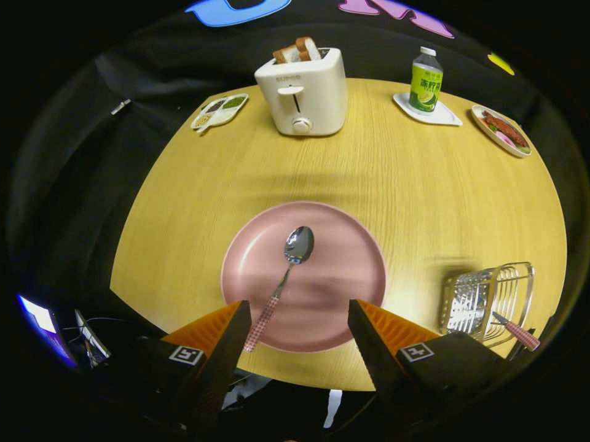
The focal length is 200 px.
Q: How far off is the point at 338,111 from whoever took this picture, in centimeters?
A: Approximately 27.9 cm.
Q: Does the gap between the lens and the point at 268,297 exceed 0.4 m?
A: No.
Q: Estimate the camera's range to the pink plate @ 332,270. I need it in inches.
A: The pink plate @ 332,270 sits about 9.0 in away.
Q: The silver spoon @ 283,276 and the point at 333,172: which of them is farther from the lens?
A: the point at 333,172
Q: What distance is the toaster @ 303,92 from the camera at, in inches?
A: Estimated at 9.1 in.
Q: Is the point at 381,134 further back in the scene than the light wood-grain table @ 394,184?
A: Yes.
